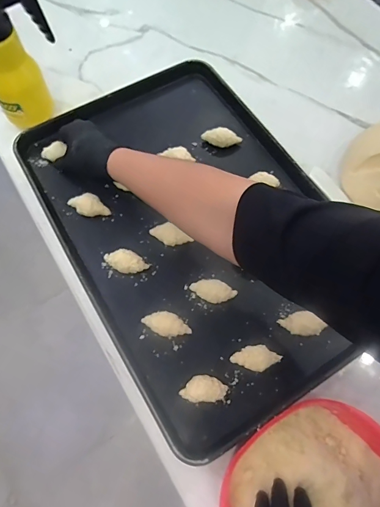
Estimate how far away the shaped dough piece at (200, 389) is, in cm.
48.6
